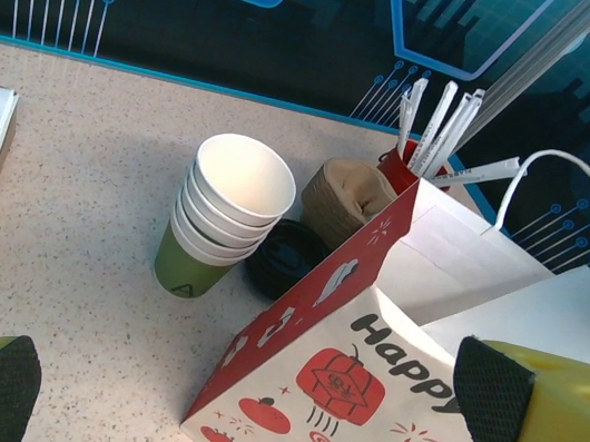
Query: What's the grasp width for the takeout coffee at (187,267)? Answer in a sentence.
Result: The breadth of the takeout coffee at (187,267) is about 78 millimeters.
Query: What's the distance to the takeout coffee at (187,267) from the camera position? Answer in a sentence.
Result: The takeout coffee at (187,267) lies at roughly 390 millimeters from the camera.
Query: what depth is the counter at (85,147) at
Answer in a sentence.
Result: Relative to the camera, the counter at (85,147) sits at a depth of 522 millimeters.
